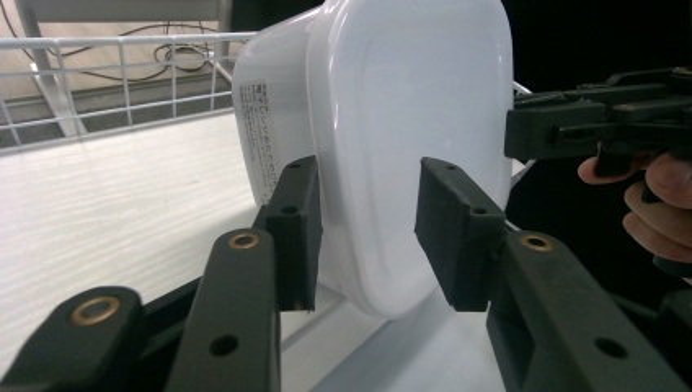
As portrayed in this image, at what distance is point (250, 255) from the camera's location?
0.240 ft

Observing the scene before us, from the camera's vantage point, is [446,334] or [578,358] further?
[446,334]

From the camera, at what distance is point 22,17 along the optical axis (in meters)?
1.198

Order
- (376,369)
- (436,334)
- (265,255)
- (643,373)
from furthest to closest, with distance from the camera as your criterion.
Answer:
(436,334)
(376,369)
(265,255)
(643,373)

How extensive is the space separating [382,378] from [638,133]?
0.297 meters

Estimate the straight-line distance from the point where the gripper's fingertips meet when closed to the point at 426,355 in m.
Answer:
0.326

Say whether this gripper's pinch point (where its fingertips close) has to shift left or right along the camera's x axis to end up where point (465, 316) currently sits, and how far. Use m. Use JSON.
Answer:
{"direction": "right", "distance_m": 0.136}

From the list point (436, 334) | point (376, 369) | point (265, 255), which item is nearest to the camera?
point (265, 255)

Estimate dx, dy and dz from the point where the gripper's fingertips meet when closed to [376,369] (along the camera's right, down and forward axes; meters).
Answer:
(0.020, 0.171, 0.241)

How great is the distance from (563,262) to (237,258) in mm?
67

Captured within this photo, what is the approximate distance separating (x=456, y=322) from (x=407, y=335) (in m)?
0.071

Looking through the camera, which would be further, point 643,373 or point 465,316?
point 465,316

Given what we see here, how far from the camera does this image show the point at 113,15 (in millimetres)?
1295

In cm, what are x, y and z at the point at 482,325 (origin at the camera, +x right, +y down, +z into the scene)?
(16.5, 15.7, 42.8)

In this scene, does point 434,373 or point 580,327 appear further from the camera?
point 434,373

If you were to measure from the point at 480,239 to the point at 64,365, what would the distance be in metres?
0.081

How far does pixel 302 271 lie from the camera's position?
3.38 inches

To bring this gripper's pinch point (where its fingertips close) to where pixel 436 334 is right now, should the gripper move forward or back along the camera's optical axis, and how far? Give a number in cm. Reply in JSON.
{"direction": "forward", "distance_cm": 28.9}

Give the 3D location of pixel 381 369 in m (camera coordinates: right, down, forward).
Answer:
(0.035, 0.174, 0.354)

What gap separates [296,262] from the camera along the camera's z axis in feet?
0.280

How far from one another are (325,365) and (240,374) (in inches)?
12.10

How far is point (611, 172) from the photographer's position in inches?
7.78

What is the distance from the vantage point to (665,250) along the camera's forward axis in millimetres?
199

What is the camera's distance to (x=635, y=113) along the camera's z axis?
0.537 feet

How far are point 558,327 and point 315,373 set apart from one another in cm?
30.3

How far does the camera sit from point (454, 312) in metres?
0.429

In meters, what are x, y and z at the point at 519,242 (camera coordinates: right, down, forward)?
(0.039, 0.010, 0.078)
